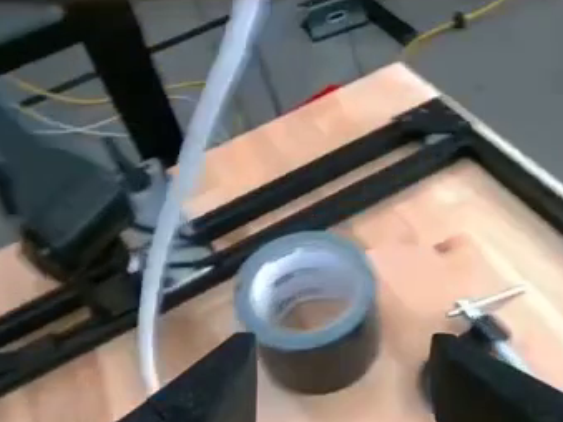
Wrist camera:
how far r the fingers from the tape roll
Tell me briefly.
The tape roll sits 32.3 cm from the gripper's fingertips.
